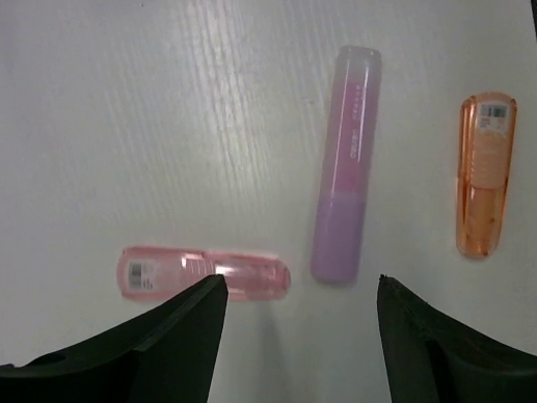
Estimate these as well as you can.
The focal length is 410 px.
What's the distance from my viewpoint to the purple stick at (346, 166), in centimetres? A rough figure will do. 20
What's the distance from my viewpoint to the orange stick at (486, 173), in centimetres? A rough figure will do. 21
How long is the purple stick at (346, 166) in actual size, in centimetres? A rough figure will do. 12
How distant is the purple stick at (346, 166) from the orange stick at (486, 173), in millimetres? 72
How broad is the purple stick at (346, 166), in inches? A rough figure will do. 1
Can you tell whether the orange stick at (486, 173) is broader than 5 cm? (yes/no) No.
